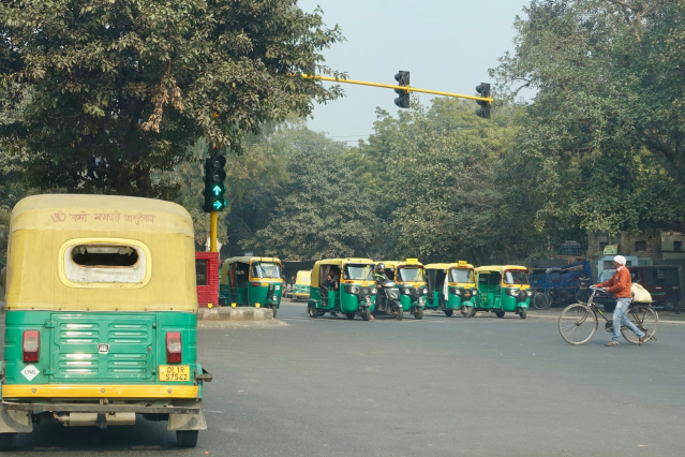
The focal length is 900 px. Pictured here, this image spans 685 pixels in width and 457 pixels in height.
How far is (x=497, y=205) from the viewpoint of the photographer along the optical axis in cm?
4853

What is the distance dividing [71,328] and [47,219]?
3.50ft

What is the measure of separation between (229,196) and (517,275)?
101 ft

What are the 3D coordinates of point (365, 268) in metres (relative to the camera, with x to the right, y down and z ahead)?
(0.78, 1.41, 31.57)

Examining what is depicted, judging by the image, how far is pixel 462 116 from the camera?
74908mm

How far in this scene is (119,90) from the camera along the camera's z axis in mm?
20451

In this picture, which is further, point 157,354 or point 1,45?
point 1,45

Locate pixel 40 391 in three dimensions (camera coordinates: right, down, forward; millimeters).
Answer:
(-2546, 1367, 7418)

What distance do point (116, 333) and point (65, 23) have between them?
12.9m

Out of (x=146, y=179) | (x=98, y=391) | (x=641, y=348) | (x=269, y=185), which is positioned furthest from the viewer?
(x=269, y=185)

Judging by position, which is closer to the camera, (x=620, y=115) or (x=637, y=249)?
(x=620, y=115)

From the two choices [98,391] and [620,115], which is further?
[620,115]

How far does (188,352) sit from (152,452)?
91 cm

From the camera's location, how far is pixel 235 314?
2573 centimetres

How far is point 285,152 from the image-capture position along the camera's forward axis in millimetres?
67942

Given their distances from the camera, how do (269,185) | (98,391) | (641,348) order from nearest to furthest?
(98,391) < (641,348) < (269,185)

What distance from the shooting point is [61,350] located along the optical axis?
7.60 m

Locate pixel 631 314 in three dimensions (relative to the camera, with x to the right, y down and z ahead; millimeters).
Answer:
(6249, 1875, 19776)

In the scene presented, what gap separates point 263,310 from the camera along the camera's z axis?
26434mm

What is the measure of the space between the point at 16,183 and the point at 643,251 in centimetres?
3371

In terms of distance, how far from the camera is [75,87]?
1919cm

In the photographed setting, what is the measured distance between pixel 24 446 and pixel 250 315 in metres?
18.3

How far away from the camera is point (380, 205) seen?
69368mm
